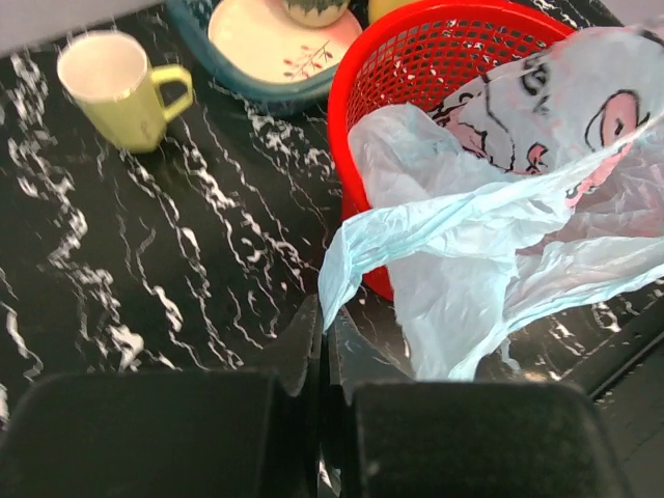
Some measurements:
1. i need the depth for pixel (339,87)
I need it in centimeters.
28.1 centimeters from the camera.
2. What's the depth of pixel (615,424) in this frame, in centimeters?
Its depth is about 45.1 centimeters.
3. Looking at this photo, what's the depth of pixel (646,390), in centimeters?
About 46.7 centimeters from the camera.
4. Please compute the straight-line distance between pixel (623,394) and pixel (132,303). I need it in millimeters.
It comes to 564 millimeters.
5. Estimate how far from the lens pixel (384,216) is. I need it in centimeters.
13.2 centimeters from the camera.
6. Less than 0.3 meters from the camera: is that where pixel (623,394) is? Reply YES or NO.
NO
